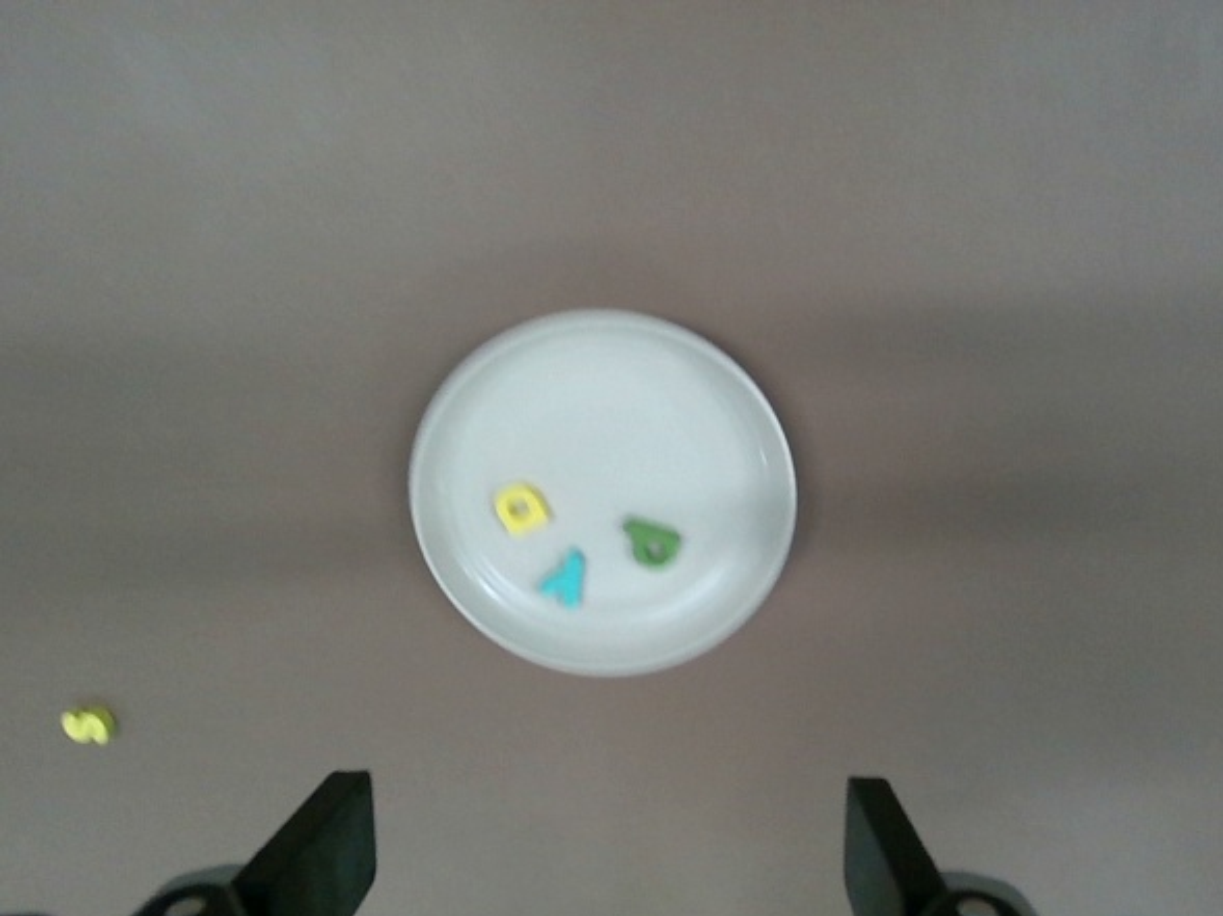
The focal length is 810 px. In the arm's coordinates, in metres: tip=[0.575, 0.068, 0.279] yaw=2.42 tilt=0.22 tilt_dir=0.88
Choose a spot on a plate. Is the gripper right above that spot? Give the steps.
Plate: pixel (607, 497)
Where the gripper would land: (640, 442)
Error right in the picture ≈ -0.019 m
Error up in the picture ≈ -0.031 m
Picture right, in the arm's axes = (cos(yaw), sin(yaw)) = (cos(2.42), sin(2.42)) = (-0.751, 0.661)
Picture up, in the arm's axes = (-sin(yaw), cos(yaw)) = (-0.661, -0.751)
Move = error right · picture right + error up · picture up = -0.019 · (-0.751, 0.661) + (-0.031) · (-0.661, -0.751) = (0.035, 0.011) m
Target = tip + move = (0.575, 0.068) + (0.035, 0.011) = (0.610, 0.079) m
Length of the move = √(0.035² + 0.011²) = 0.037 m
Lined up (within 0.02 m)? 0.037 ≥ 0.02, so no
